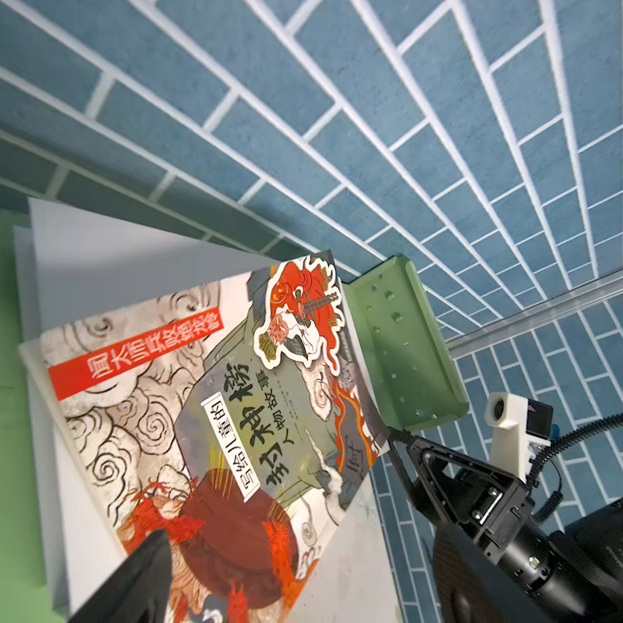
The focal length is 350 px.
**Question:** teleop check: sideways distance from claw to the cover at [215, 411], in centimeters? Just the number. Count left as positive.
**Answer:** 4.9

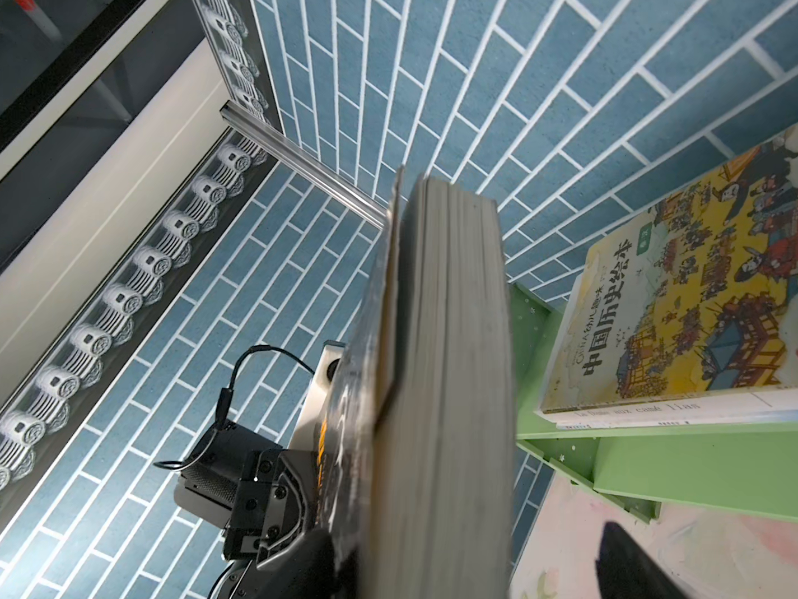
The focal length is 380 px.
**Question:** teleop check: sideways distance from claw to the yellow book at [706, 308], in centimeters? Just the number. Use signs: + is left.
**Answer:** -16.4

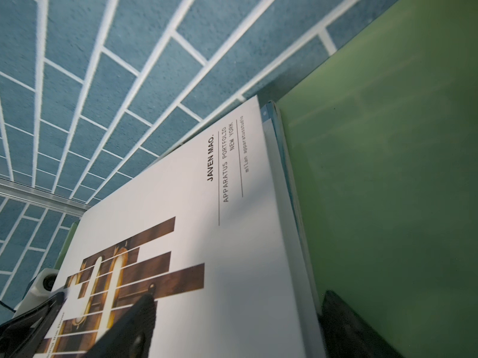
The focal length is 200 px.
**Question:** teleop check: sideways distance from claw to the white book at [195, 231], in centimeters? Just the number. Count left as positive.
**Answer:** 2.8

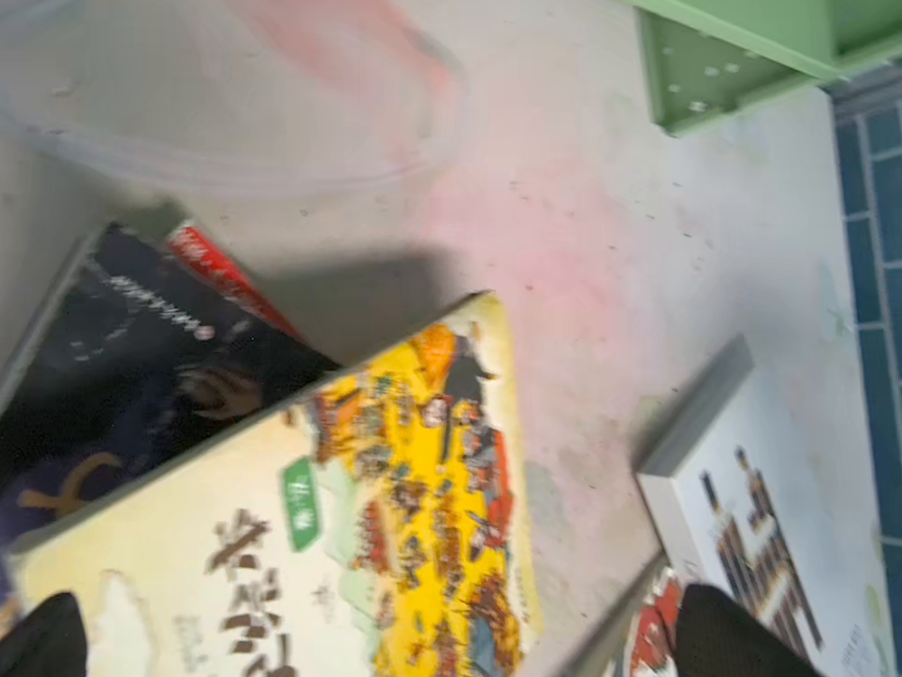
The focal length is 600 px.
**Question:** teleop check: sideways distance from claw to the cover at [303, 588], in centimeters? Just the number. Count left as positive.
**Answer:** 2.8

